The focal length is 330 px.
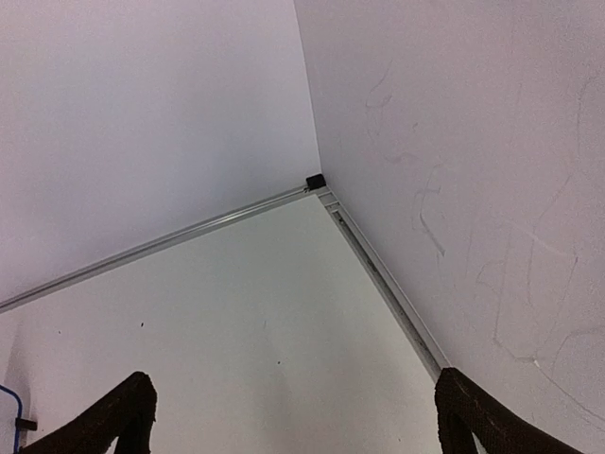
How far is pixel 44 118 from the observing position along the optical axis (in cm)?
36.0

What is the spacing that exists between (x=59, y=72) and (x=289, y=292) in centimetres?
44.0

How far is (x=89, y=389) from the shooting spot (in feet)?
1.072

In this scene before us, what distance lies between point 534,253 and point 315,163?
430 millimetres

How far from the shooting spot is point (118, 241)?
0.527 metres

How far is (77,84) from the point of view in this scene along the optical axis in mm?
353

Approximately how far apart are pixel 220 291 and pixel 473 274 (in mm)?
304

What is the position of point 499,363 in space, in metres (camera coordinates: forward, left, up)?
(0.232, -0.181, -0.120)

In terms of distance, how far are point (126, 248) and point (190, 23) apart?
39.6 cm

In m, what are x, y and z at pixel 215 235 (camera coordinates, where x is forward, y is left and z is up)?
(0.503, 0.127, -0.012)

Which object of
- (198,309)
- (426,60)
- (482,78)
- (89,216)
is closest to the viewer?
(482,78)

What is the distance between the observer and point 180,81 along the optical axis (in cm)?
40.8

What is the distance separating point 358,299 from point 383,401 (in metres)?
0.127

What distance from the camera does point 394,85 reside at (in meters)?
0.275

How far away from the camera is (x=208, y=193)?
21.02 inches

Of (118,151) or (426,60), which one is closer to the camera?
(426,60)

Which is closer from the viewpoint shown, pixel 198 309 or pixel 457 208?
pixel 457 208

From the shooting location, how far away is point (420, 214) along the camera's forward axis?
0.308m

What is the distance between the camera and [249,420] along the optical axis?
0.286m

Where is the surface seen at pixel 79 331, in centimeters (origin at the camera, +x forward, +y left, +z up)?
(39.9, 32.4, -15.5)

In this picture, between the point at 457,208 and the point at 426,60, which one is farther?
the point at 457,208

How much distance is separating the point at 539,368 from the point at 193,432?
324mm

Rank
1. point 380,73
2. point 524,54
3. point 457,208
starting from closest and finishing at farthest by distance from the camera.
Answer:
1. point 524,54
2. point 457,208
3. point 380,73
